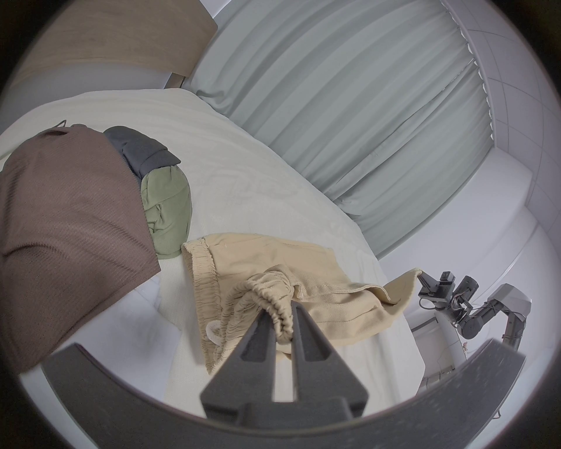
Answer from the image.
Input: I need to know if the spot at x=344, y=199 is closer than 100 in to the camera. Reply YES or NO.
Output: YES.
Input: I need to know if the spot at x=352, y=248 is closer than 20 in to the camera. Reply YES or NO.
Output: NO.
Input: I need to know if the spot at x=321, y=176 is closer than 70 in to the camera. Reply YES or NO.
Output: YES.
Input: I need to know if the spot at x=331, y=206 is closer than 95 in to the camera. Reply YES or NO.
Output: YES.
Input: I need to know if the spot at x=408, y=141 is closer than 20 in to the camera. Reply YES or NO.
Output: NO.
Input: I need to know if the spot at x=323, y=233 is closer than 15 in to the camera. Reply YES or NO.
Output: NO.
